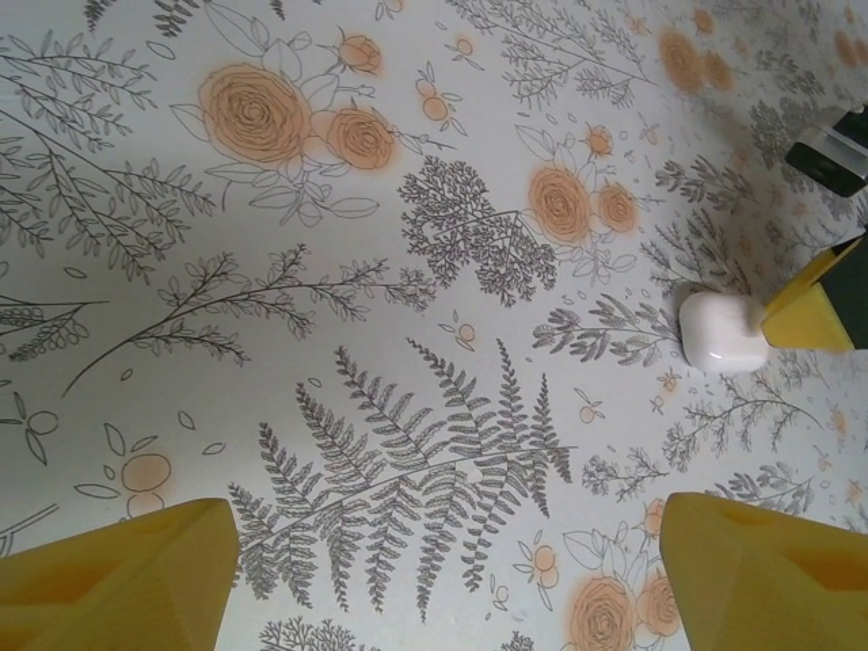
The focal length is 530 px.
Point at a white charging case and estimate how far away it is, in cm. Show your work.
Position in the image: (722, 335)
Endpoints: (724, 294), (724, 372)
Span in the image = 372 - 294 = 78 px
Physical span ≈ 4.2 cm
Depth = focal length × physical span / span in the image = 530 × 4.2 / 78 = 28.5 cm
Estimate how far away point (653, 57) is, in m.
0.33
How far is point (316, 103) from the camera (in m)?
0.21
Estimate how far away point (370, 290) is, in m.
0.20
